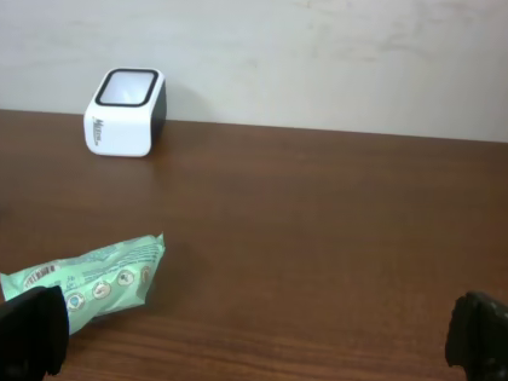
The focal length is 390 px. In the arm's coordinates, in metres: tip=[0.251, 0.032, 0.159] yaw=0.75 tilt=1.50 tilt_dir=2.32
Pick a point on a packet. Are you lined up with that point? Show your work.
Packet: pixel (86, 281)
Going straight down, the gripper lands: below the picture
Gap right in the picture ≈ -0.120 m
Gap up in the picture ≈ 0.140 m
Picture right, in the arm's axes = (cos(yaw), sin(yaw)) = (cos(0.75), sin(0.75)) = (0.732, 0.682)
Picture up, in the arm's axes = (-sin(yaw), cos(yaw)) = (-0.682, 0.732)
Move = gap right · picture right + gap up · picture up = -0.120 · (0.732, 0.682) + 0.140 · (-0.682, 0.732) = (-0.183, 0.021) m
Goal = tip + move = (0.251, 0.032) + (-0.183, 0.021) = (0.068, 0.053) m
Distance to move = √((-0.183)² + 0.021²) = 0.184 m
Lined up (within 0.02 m)? 0.184 ≥ 0.02, so no
